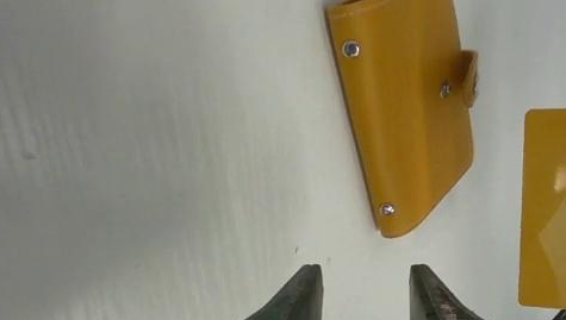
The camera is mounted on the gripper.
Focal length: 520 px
Input: How far away does the surface at (196, 98) sit from the point where this was shot? Measure in cm.
Output: 17.1 cm
Input: Now find how far the surface at (118, 283) is from the surface at (196, 98). Measure in cm.
Output: 6.1 cm
Input: Say the depth of the surface at (366, 95). Measure in cm.
Output: 20.8 cm
Input: The surface at (89, 131) is how far from the camera? Measure in cm.
Output: 15.1 cm
Input: Compared with the surface at (365, 276), is the surface at (118, 283) farther from the camera?
Output: no
Input: As seen in the photo, which lies farther from the camera: the surface at (523, 96) or the surface at (336, 63)?
Output: the surface at (523, 96)
